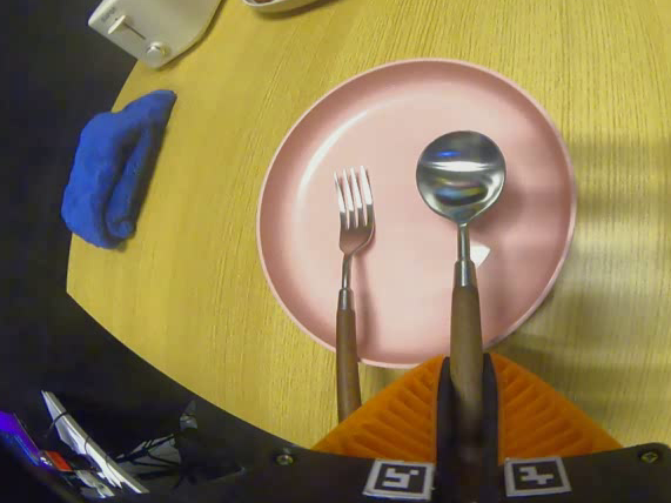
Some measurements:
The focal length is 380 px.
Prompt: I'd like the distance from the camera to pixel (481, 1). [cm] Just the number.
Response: 23.9

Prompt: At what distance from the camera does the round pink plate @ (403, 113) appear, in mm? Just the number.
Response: 241

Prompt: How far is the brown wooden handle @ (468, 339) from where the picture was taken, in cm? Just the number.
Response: 13.3

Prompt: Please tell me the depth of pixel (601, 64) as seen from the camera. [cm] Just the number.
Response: 18.0

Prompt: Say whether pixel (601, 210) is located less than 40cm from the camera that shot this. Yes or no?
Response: yes

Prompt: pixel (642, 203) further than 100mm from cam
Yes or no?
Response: yes

